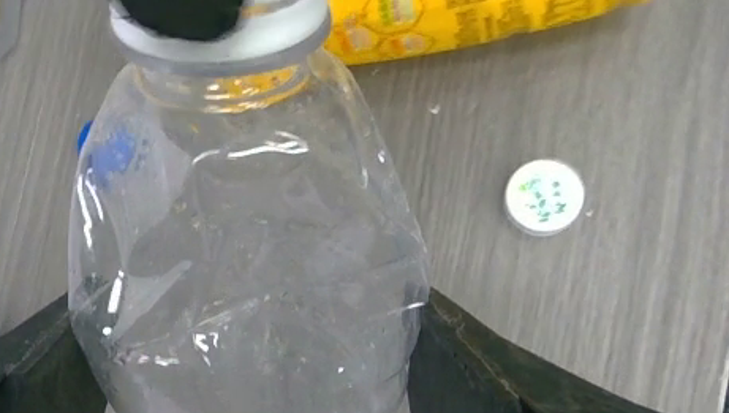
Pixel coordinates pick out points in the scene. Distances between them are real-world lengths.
* **Distance (the point at column 661, row 122, the point at column 725, row 34):** 4.4 centimeters
* **farther-by the point at column 48, row 111 vs the point at column 661, row 122:** 4.8 centimeters
* **distance camera to the point at column 60, row 263:** 32.9 centimeters
* **the point at column 146, row 318 camera range:** 10.3 centimeters
* **distance from the point at column 478, row 211 to the point at column 60, row 263:** 20.5 centimeters
* **the point at column 411, row 197 camera depth:** 30.7 centimeters
* **depth reading for the point at column 725, row 34:** 29.8 centimeters
